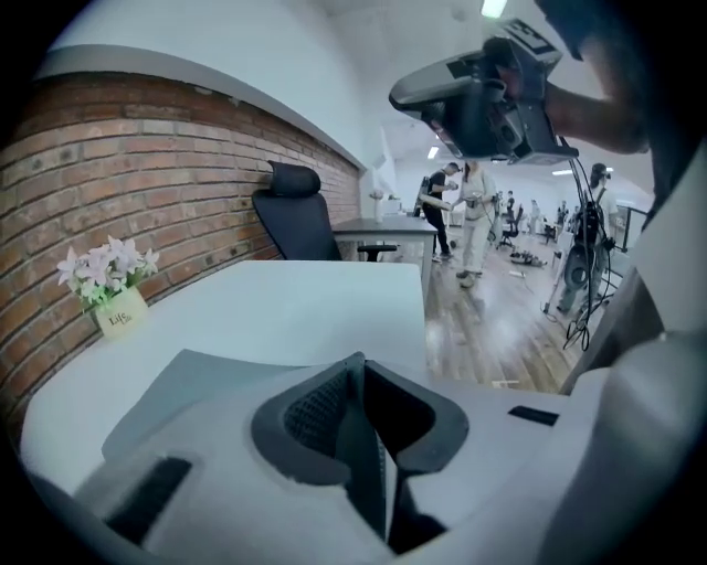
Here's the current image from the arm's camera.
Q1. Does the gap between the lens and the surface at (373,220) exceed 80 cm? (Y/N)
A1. Y

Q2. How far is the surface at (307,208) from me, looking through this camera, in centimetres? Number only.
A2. 83.2

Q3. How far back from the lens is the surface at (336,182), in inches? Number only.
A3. 57.2

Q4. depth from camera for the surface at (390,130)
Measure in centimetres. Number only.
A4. 354.3

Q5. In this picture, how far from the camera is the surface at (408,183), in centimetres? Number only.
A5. 477.1

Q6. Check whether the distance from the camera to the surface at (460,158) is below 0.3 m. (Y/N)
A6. Y

